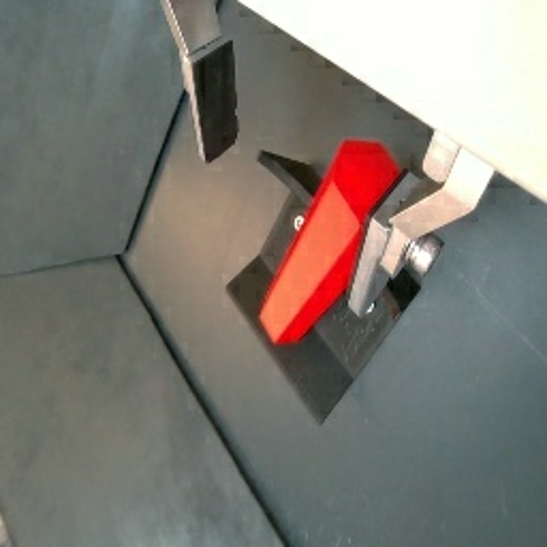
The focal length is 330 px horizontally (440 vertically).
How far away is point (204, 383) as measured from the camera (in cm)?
37.7

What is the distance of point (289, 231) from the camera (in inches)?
11.66

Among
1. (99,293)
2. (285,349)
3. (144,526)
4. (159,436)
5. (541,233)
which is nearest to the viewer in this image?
(541,233)

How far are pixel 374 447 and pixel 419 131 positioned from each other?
19.2 centimetres

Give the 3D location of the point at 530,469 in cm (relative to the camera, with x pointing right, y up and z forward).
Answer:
(17.8, -9.9, 22.3)

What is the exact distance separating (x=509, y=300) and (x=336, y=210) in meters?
0.15

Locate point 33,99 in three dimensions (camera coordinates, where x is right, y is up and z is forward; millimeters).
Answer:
(-242, 135, 342)

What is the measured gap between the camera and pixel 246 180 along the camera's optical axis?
1.062ft

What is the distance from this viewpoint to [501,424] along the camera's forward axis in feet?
0.75

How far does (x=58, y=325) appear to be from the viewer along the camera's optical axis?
403 mm

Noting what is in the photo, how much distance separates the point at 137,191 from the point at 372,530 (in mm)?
358

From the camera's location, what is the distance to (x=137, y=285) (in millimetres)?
426

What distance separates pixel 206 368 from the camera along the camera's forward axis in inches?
14.68

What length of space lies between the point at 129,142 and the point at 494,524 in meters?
0.42

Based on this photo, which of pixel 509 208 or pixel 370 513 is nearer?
pixel 509 208

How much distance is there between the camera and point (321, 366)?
0.915 feet

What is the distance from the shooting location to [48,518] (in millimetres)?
334

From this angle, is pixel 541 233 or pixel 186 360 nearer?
pixel 541 233

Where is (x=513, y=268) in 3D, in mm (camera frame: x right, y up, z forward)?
(163, 3, 219)

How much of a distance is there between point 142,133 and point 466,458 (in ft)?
1.24

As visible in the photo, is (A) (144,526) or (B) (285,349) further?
(A) (144,526)

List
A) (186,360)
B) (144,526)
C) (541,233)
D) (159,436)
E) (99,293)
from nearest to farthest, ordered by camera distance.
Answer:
1. (541,233)
2. (144,526)
3. (159,436)
4. (186,360)
5. (99,293)

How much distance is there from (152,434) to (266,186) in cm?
23.3
